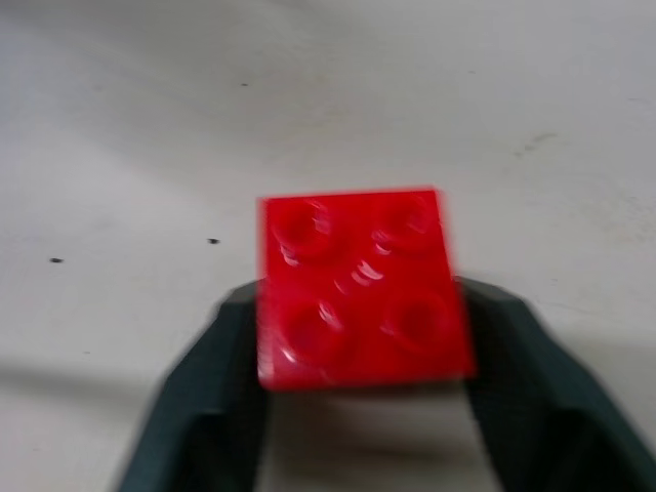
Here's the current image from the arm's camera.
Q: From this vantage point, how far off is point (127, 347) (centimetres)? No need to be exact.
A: Somewhere near 10 centimetres.
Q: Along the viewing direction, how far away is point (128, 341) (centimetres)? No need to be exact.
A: Its depth is about 10 centimetres.
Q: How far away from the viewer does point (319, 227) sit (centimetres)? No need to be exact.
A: It's about 8 centimetres away.
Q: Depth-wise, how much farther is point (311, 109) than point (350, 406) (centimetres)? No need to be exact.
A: Approximately 5 centimetres.
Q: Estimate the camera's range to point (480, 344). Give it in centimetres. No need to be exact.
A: 8 centimetres.
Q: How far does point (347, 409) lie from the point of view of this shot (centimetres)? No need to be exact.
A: That's 9 centimetres.
